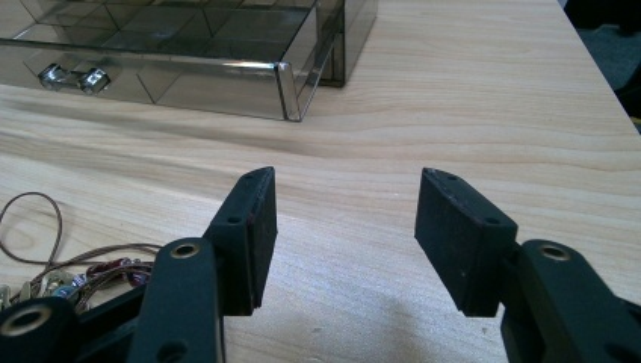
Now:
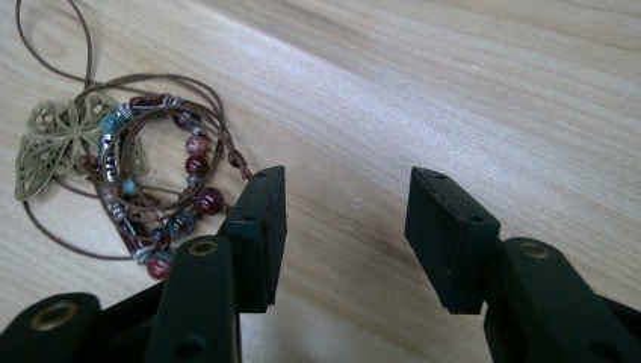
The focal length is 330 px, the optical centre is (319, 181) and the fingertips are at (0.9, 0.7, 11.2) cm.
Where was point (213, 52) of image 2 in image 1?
[173, 220]
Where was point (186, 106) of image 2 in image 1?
[143, 264]
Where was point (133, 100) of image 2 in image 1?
[91, 268]
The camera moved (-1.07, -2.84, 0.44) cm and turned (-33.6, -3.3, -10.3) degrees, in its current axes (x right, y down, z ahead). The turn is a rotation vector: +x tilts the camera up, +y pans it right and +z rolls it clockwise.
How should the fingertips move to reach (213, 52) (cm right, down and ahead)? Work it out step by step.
Same point in image 1: (173, 220)
Lens distortion: small
Without the rotation = (173, 220) rotated by (33.6, 3.3, 10.3) degrees = (191, -14)
Disparity in y = -14 - 52 = -66 px
Pixels from centre = -14 - 181 = -195 px
Depth = (focal length × move down - pixels from centre × move ahead) / disparity = (330 × (-2.84) - (-195) × 0.44) / (-66) = (-937.2 - (-85.8)) / (-66) = -851.4 / (-66) = 12.9 cm
Right of the camera = (x - centre x) × depth / focal length = (213 - 319) × 12.9 / 330 = -4.1 cm
Down from the camera = (y - centre y) × depth / focal length = (52 - 181) × 12.9 / 330 = -5.0 cm
Offset = (right, down, depth) - fingertips = (-4.1, -5.0, 12.9) - (0.9, 0.7, 11.2) = (-5.0, -5.7, 1.7) cm
Is that point where the fingertips would close? no
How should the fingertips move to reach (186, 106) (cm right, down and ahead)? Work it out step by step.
Same point in image 1: (143, 264)
Lens distortion: small
Without the rotation = (143, 264) rotated by (33.6, 3.3, 10.3) degrees = (164, 32)
Disparity in y = 32 - 106 = -74 px
Pixels from centre = 32 - 181 = -149 px
Depth = (focal length × move down - pixels from centre × move ahead) / disparity = (330 × (-2.84) - (-149) × 0.44) / (-74) = (-937.2 - (-65.56)) / (-74) = -871.64 / (-74) = 11.8 cm
Right of the camera = (x - centre x) × depth / focal length = (186 - 319) × 11.8 / 330 = -4.8 cm
Down from the camera = (y - centre y) × depth / focal length = (106 - 181) × 11.8 / 330 = -2.7 cm
Offset = (right, down, depth) - fingertips = (-4.8, -2.7, 11.8) - (0.9, 0.7, 11.2) = (-5.7, -3.4, 0.6) cm
Is that point where the fingertips would close? no
